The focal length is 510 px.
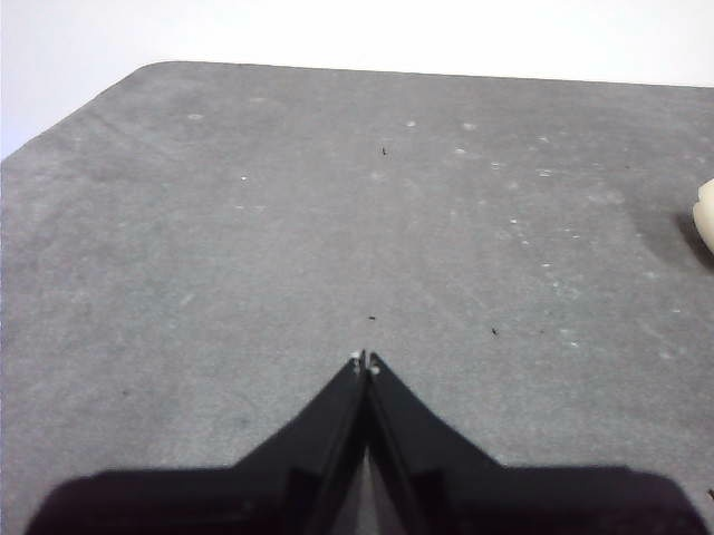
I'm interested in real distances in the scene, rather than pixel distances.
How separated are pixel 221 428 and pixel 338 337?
3.14 inches

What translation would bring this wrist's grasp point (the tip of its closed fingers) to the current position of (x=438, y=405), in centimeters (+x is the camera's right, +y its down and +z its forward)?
(3.5, 3.7, 12.5)

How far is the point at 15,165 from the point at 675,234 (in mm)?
534

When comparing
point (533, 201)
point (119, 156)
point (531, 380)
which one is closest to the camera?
point (531, 380)

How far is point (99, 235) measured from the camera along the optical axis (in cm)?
35.2

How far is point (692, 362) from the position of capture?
10.84 inches

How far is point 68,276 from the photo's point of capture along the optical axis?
315mm

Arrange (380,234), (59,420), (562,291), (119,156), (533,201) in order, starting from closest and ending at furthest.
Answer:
1. (59,420)
2. (562,291)
3. (380,234)
4. (533,201)
5. (119,156)

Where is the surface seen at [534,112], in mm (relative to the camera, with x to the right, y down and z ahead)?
(198, -183, 596)

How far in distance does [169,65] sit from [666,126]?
0.63 meters

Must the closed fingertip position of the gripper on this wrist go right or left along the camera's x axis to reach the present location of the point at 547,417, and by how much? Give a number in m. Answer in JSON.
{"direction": "right", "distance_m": 0.086}

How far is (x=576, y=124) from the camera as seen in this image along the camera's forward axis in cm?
56.5

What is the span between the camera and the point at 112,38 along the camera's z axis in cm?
68.0

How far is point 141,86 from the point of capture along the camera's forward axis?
62.2cm

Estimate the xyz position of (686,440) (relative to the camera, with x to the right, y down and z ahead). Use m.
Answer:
(0.149, 0.080, 0.236)

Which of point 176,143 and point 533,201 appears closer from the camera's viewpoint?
point 533,201

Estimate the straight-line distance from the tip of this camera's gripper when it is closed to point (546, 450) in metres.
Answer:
0.14

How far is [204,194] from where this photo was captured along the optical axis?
405 mm

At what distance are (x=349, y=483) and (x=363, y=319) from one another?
0.19 m

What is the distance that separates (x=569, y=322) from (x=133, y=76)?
62.0cm

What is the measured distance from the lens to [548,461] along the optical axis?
225mm

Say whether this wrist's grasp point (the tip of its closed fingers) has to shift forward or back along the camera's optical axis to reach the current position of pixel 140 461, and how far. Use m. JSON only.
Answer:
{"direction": "forward", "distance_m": 0.094}

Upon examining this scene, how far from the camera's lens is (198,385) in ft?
0.83

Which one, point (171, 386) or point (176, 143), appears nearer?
point (171, 386)

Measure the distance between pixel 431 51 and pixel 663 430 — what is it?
1.866 feet

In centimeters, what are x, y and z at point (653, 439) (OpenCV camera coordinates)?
(13.4, 8.0, 23.6)

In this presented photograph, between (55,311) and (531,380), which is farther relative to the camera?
(55,311)
